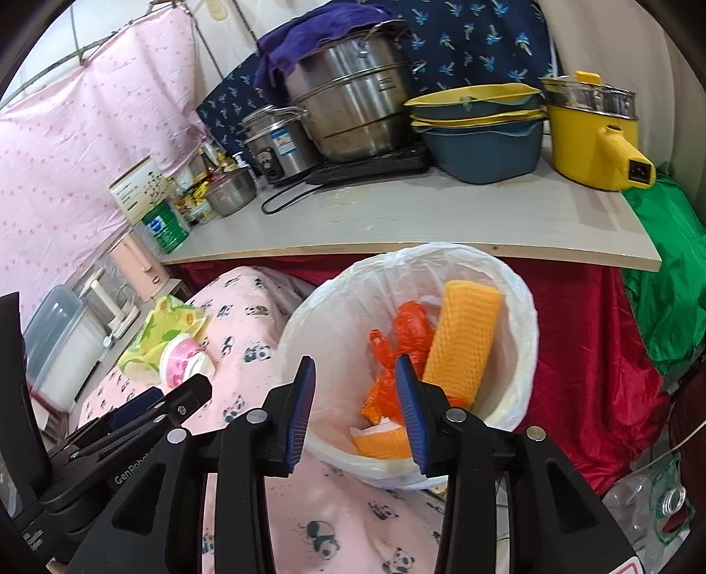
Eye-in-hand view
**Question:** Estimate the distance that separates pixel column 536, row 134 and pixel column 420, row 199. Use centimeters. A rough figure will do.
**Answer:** ~22 cm

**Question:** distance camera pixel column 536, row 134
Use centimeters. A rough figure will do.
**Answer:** ~28 cm

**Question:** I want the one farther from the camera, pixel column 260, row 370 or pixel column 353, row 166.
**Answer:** pixel column 353, row 166

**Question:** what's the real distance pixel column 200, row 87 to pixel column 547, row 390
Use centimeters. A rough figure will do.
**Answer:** ~176 cm

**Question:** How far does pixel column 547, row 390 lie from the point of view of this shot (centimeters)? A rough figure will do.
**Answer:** ~43 cm

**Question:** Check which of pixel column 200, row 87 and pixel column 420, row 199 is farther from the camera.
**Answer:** pixel column 200, row 87

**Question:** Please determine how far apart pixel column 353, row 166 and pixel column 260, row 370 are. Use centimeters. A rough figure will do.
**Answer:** ~42 cm

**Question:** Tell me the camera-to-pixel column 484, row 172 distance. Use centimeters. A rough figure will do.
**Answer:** ~35 cm

